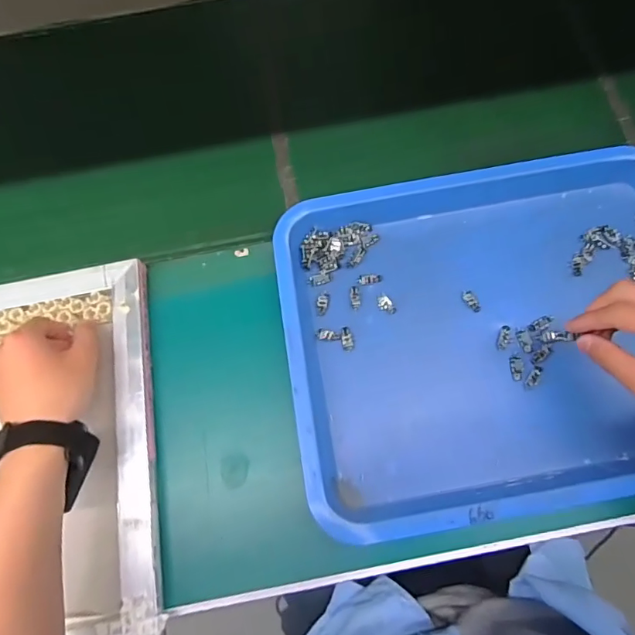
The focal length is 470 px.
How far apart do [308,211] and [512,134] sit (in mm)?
365

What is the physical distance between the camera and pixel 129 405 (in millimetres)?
481

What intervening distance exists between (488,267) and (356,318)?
153 millimetres

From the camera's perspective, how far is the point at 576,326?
1.202 feet

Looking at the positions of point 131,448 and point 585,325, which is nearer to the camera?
point 585,325

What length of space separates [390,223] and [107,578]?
0.441 meters

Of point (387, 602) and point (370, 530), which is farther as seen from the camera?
point (387, 602)

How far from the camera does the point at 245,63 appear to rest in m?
0.722

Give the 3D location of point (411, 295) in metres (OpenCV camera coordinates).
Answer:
(0.100, -0.024, 0.492)

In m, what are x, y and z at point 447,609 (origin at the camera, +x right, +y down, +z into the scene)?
(0.143, 0.317, 0.512)

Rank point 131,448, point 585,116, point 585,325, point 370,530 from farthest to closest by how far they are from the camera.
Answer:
1. point 585,116
2. point 131,448
3. point 370,530
4. point 585,325

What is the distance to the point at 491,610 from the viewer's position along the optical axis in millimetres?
433

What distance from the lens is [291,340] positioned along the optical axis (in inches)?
18.32

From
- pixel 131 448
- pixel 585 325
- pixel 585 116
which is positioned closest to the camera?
pixel 585 325

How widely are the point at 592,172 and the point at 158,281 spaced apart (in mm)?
507

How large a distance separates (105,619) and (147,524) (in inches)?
3.14

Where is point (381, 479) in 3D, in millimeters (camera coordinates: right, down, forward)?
(63, 154, 451)

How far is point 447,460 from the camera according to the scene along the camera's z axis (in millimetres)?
449

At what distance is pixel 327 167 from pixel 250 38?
219 mm

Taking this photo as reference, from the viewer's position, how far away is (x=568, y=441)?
0.436 meters

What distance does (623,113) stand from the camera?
54.6 centimetres

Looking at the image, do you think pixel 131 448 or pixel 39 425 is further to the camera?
pixel 131 448

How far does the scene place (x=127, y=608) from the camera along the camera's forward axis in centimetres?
42.9
